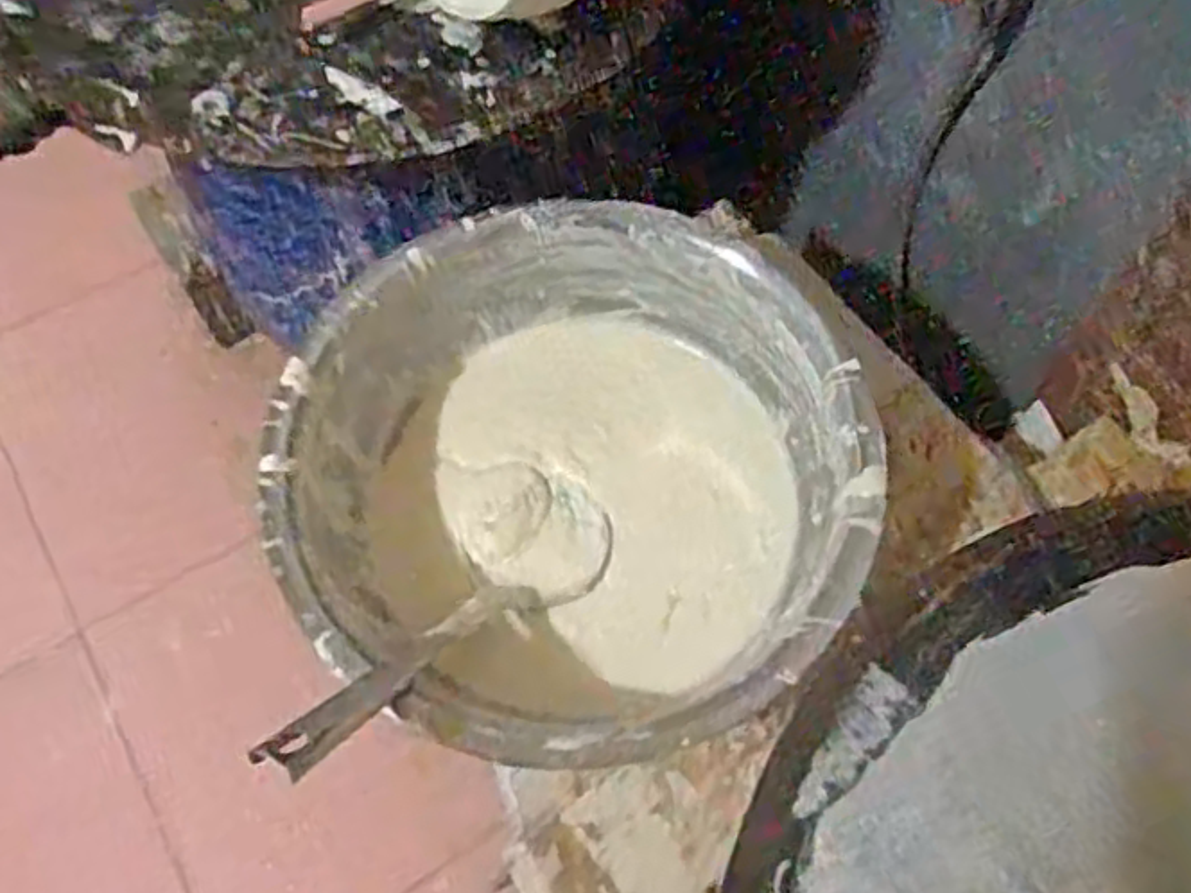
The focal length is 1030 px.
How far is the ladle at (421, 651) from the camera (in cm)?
67.0
